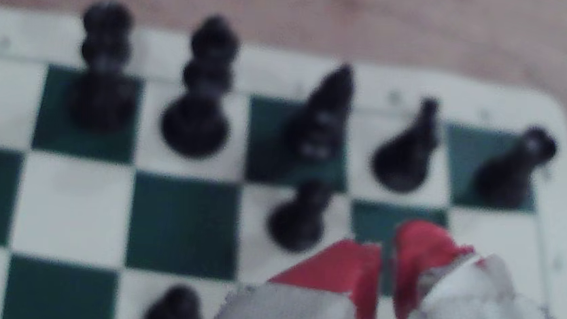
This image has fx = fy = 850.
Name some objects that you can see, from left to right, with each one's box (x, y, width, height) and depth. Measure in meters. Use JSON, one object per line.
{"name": "black chess piece", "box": [69, 0, 67, 133], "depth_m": 0.275}
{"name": "black chess piece", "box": [161, 16, 78, 142], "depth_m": 0.279}
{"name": "black chess piece", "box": [267, 180, 65, 72], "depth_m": 0.270}
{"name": "black chess piece", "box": [283, 64, 71, 99], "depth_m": 0.292}
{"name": "black chess piece", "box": [371, 99, 68, 94], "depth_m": 0.291}
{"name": "black chess piece", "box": [474, 127, 83, 82], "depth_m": 0.298}

